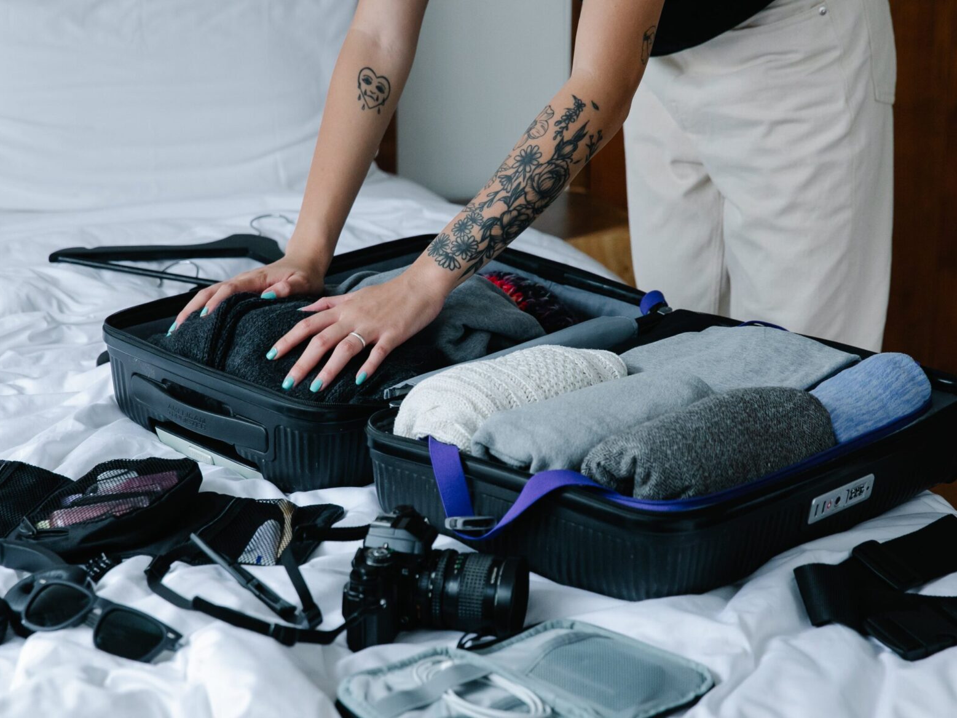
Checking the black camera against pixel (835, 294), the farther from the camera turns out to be pixel (835, 294).
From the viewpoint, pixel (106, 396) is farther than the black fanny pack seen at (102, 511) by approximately 0.38 metres.
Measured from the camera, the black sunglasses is 1.28 metres away.
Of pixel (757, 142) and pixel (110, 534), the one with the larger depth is pixel (757, 142).
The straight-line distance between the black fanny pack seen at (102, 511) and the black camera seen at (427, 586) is 0.34 metres.
